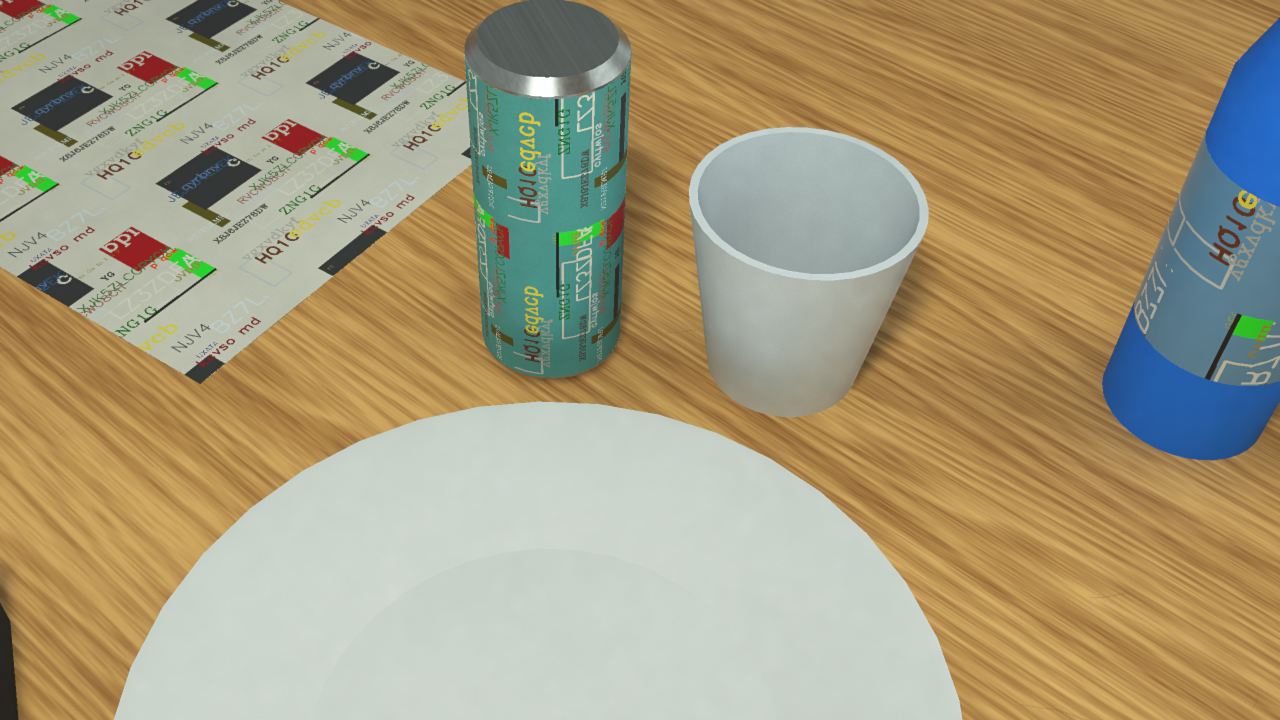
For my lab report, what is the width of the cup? 74 millimeters
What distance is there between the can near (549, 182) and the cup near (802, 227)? 118 millimeters
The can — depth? 430 millimeters
